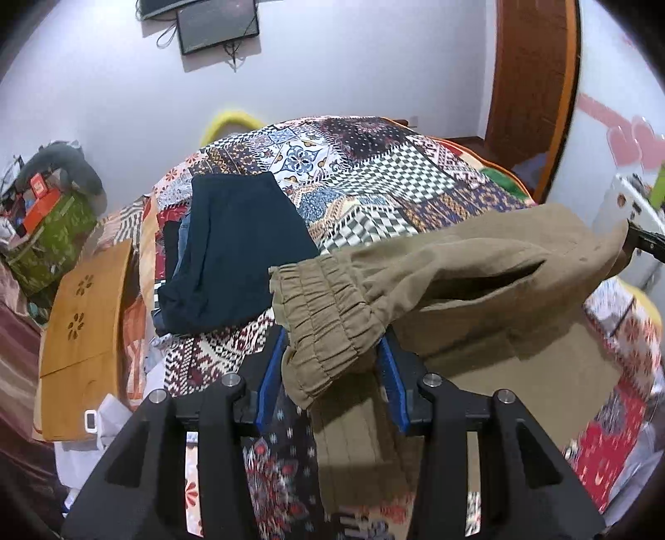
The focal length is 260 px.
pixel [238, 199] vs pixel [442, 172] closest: pixel [238, 199]
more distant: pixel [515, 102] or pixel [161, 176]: pixel [515, 102]
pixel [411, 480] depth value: 0.090 m
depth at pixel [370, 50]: 1.141 m
